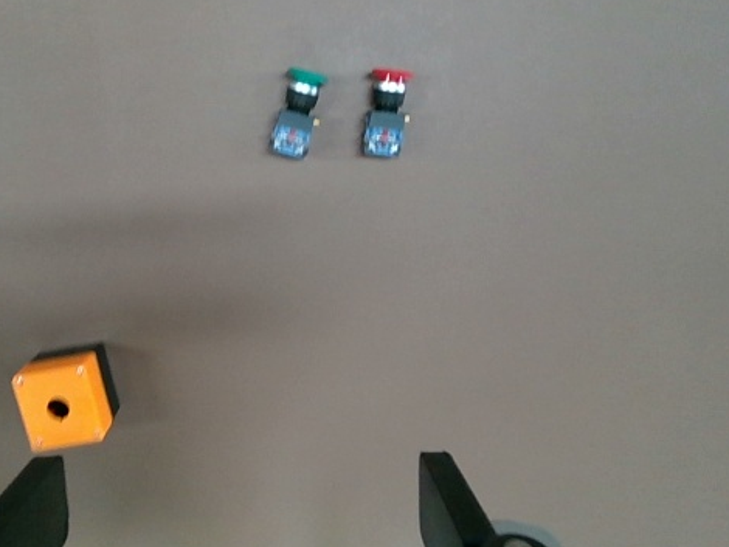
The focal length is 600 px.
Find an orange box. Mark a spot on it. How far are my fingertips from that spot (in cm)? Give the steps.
Where the fingertips would meet: pixel (243, 464), depth ~ 16.4 cm
Orange box: pixel (67, 405), depth ~ 57.0 cm
Ahead = object depth - fingertip depth = 57.0 - 16.4 = 40.6 cm
Right of the fingertips ~ -19.4 cm
Down from the fingertips ~ 9.3 cm
Total distance = sqrt(ahead**2 + right**2 + down**2) = sqrt(40.6**2 + (-19.4)**2 + 9.3**2) = 45.9 cm
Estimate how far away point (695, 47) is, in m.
0.564
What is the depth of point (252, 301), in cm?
61.6
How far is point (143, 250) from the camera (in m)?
0.604
